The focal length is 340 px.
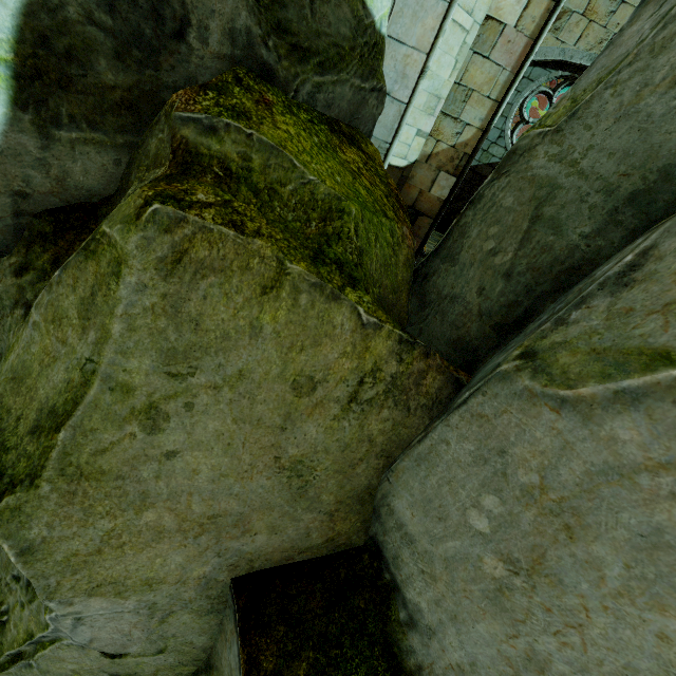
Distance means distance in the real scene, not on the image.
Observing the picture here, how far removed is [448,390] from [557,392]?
0.65 meters

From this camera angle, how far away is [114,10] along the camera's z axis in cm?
159

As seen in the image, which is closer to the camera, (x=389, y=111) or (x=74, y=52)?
(x=74, y=52)

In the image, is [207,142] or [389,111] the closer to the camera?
[207,142]

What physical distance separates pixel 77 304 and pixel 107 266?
0.22 metres

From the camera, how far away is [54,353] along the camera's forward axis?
141 centimetres

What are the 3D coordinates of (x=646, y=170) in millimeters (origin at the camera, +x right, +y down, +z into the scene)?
(1373, -744, 1502)

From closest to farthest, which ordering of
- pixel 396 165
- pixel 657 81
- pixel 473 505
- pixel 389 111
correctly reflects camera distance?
pixel 473 505
pixel 657 81
pixel 389 111
pixel 396 165

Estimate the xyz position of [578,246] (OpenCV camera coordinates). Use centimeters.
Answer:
(121, -46, 171)

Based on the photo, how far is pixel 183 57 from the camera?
1.77m

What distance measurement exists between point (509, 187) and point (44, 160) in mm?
2446

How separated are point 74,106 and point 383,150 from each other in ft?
14.8

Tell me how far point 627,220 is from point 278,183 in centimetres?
165

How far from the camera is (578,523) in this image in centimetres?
101

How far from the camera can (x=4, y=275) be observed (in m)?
1.64

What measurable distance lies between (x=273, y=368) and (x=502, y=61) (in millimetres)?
6550

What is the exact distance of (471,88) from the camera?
555 centimetres

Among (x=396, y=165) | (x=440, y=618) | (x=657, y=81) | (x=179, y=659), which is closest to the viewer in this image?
(x=440, y=618)

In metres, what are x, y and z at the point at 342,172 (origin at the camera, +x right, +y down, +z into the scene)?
(0.03, -0.96, 1.97)

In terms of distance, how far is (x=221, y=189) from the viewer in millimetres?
1536

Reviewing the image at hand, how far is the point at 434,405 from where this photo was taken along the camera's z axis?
167 cm

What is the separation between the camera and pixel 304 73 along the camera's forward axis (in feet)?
6.82
